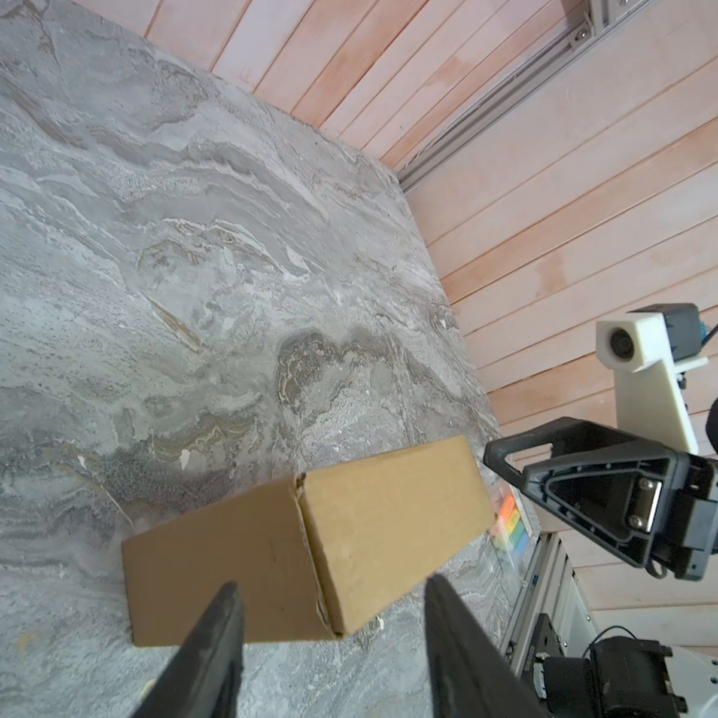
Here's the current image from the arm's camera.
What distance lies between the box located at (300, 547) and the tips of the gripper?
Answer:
3.9 cm
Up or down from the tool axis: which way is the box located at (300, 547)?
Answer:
down
